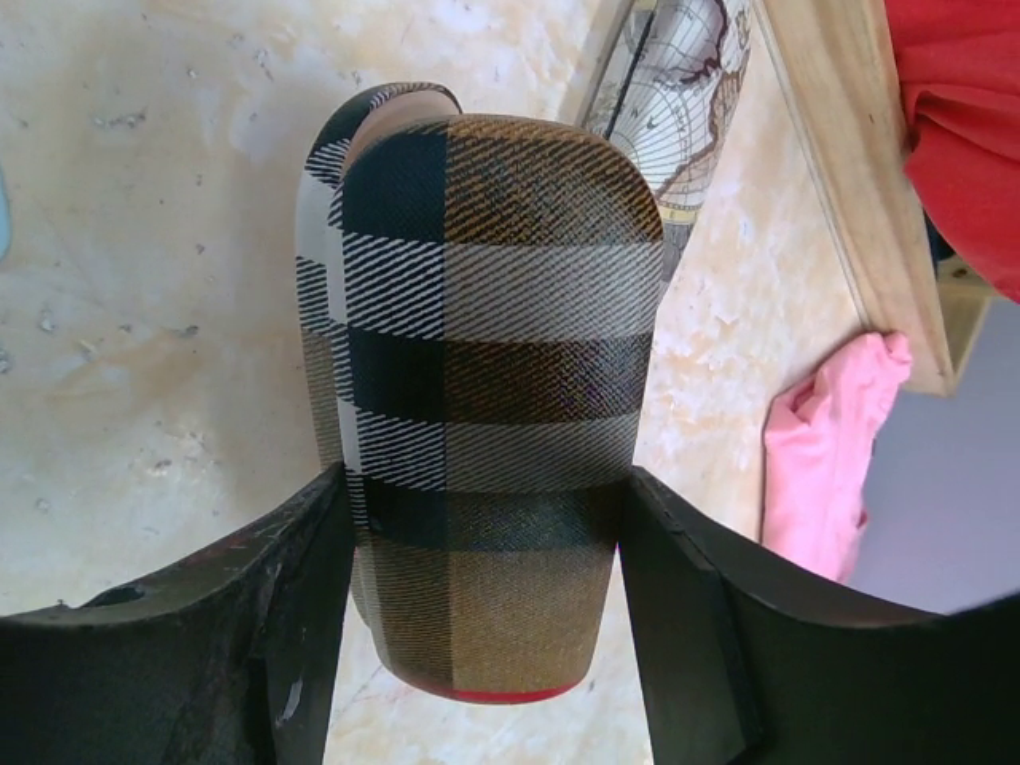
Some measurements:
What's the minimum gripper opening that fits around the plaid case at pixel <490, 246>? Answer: 7.2 cm
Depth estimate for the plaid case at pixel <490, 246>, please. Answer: 10.0 cm
